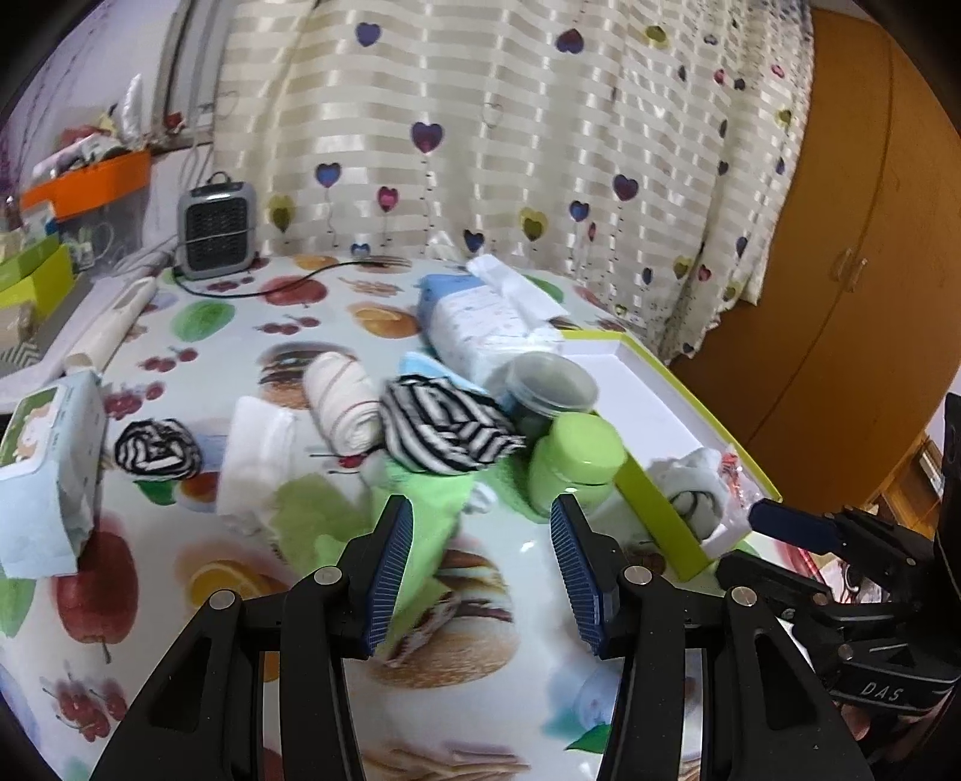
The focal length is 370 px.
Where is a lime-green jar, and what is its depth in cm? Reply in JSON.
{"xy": [578, 459], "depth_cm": 20.8}
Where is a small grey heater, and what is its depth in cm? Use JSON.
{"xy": [218, 212], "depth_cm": 34.6}
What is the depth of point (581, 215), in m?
0.66
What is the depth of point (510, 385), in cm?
26.0
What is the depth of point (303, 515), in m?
0.16
